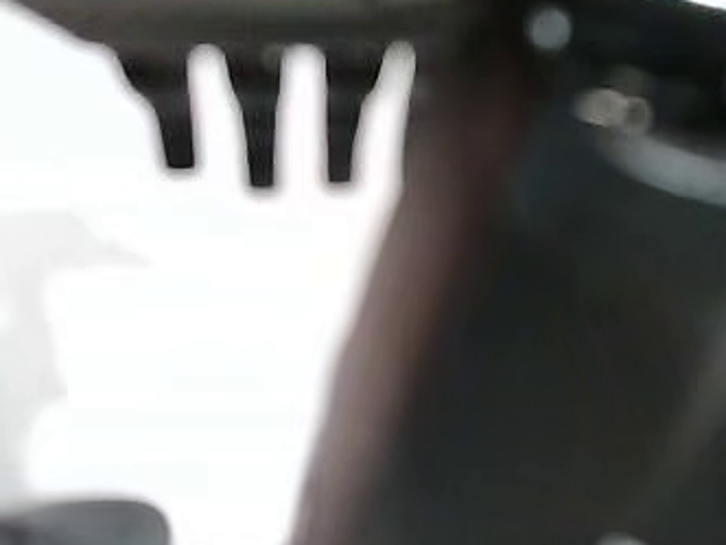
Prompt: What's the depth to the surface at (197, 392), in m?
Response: It's about 0.527 m away.

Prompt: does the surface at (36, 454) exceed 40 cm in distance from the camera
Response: Yep.

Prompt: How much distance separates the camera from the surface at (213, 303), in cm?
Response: The depth is 54.7 cm.

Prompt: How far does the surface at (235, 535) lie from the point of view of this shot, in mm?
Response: 512 mm, roughly.

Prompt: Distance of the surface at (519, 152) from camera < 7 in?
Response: Yep.

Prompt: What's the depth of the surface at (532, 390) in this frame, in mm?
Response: Roughly 92 mm.

